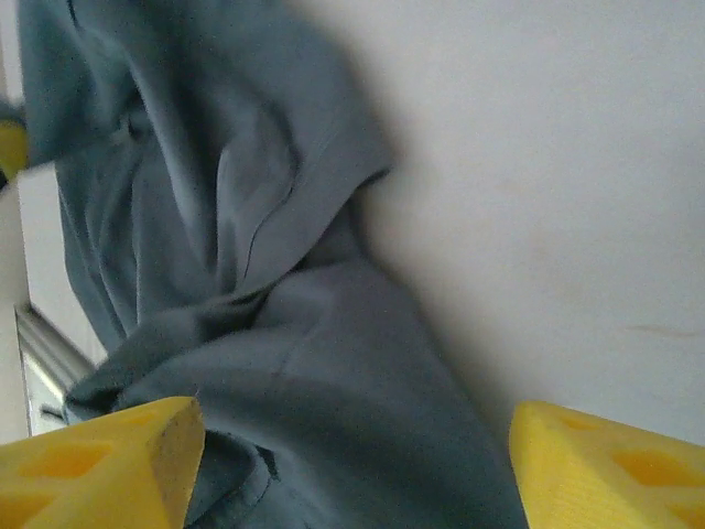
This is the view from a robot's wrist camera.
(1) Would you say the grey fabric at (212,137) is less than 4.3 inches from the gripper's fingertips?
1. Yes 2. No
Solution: 2. No
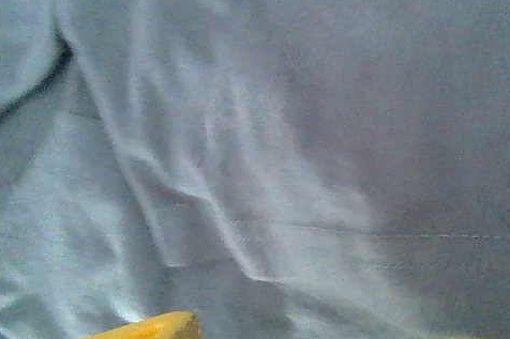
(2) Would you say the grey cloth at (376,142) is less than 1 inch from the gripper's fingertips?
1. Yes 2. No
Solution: 2. No
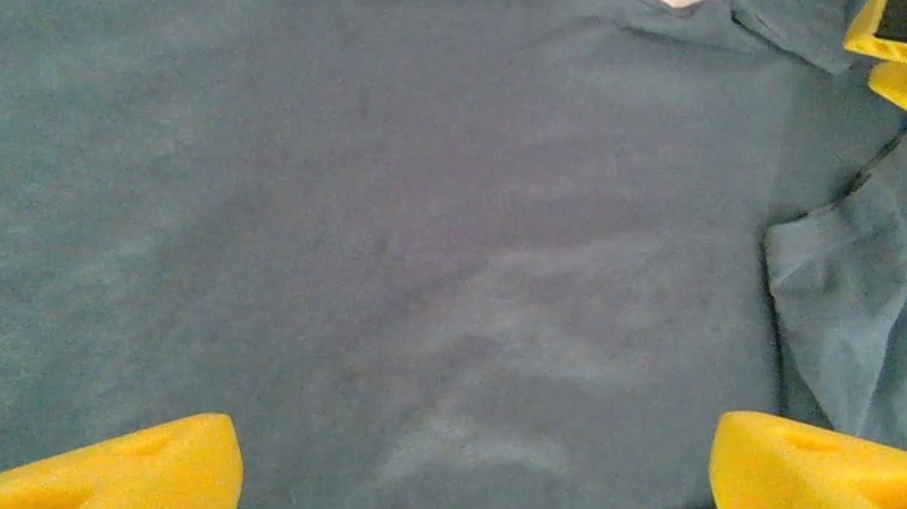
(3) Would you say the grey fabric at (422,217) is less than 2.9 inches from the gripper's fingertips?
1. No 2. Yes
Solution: 1. No
